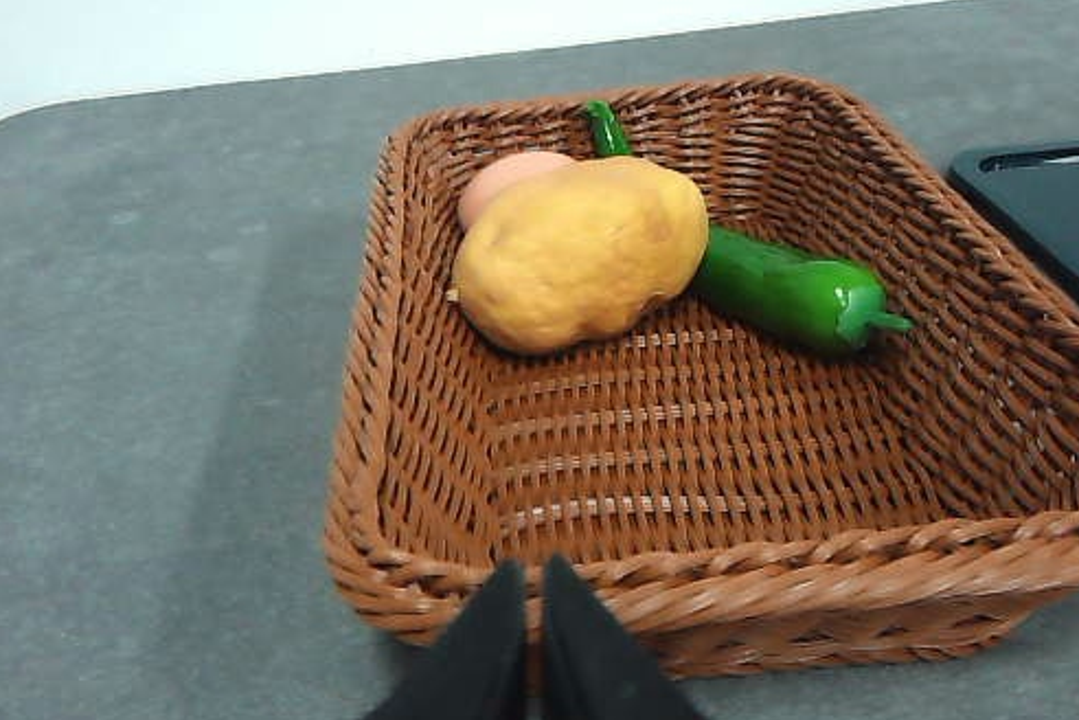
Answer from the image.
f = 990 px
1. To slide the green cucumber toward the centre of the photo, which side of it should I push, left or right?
right
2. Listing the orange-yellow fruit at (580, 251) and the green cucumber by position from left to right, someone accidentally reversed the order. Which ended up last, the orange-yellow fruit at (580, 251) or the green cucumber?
the orange-yellow fruit
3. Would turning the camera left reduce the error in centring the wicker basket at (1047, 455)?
no
